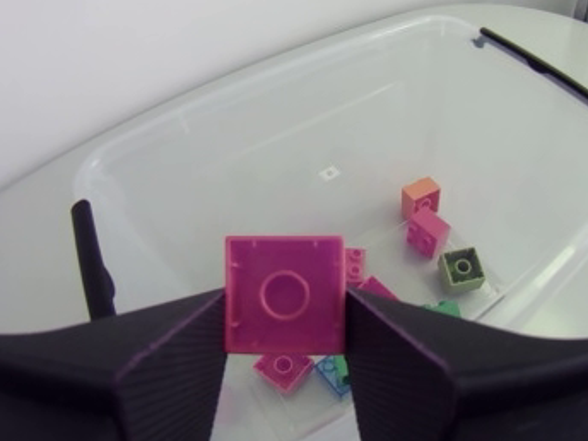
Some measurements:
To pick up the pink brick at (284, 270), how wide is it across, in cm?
3.0 cm
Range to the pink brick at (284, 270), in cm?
9.7 cm
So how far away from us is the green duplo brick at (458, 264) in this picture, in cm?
29.0 cm
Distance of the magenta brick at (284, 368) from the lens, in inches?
10.4 in
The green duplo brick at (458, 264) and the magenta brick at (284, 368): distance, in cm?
16.1 cm
